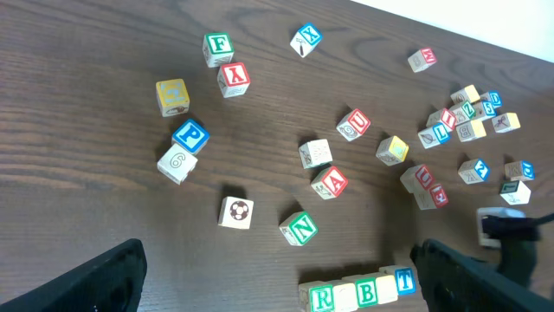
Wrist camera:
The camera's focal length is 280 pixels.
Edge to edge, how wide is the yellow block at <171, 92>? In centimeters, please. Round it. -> 3 cm
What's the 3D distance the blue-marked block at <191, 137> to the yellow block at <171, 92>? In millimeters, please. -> 56 mm
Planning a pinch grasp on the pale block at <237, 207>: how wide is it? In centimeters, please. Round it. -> 3 cm
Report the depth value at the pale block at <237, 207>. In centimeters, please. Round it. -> 30 cm
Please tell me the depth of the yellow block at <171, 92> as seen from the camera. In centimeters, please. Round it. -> 31 cm
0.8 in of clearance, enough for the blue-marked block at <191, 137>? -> No
